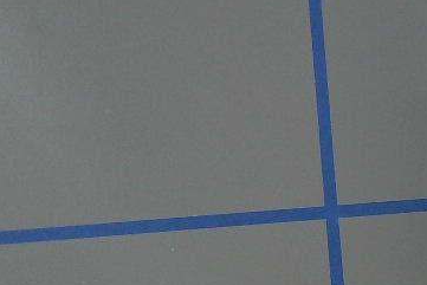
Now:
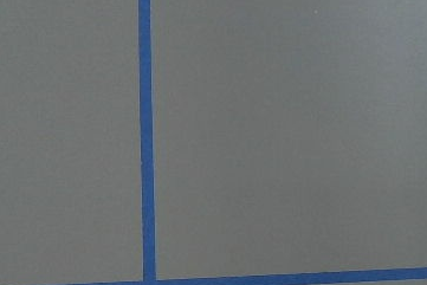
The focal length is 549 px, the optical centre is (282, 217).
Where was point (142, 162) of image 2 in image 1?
[316, 81]
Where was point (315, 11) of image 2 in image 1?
out of view
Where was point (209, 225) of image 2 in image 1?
[390, 144]
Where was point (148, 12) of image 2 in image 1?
out of view
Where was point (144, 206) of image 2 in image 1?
[321, 127]
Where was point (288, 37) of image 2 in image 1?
out of view
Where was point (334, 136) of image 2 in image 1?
out of view
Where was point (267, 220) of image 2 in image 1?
out of view
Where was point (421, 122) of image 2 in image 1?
out of view
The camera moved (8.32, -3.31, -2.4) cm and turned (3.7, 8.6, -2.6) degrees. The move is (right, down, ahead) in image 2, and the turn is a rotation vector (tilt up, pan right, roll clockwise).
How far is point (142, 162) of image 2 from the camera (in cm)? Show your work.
In image 1: (316, 81)
Lens distortion: small
With the camera's turn undone = (316, 81) rotated by (-3.7, -8.6, 2.6) degrees = (239, 118)
Disparity in x = 239 − 142 = 97 px
Pixels from centre = 239 − 282 = -43 px
Depth = (focal length × move right − pixels from centre × move ahead) / disparity = (549 × 8.32 − (-43) × (-2.4)) / 97 = (4567.68 − 103.2) / 97 = 4464.48 / 97 = 46.0 cm
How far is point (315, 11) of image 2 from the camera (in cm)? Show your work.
In image 1: out of view, so can't triangulate
Depth ≈ 50.6 cm
